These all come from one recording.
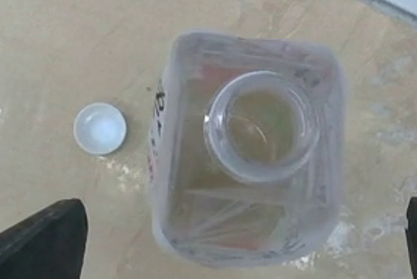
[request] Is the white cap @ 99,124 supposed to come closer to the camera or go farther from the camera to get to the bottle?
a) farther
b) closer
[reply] b
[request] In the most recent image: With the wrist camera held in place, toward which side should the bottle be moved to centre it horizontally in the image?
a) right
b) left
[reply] b
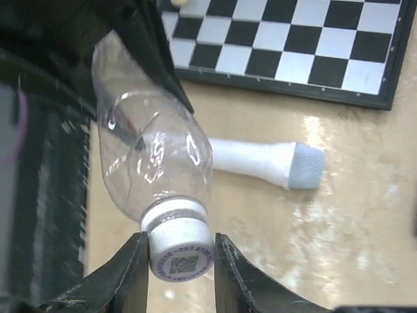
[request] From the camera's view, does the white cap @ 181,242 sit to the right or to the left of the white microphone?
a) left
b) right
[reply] a
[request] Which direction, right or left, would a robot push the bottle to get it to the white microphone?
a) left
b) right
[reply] b
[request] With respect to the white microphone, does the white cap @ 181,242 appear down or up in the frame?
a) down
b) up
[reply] a
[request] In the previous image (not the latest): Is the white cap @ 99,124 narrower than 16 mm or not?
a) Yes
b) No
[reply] b
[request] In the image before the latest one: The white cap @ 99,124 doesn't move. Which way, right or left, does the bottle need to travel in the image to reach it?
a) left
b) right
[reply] a
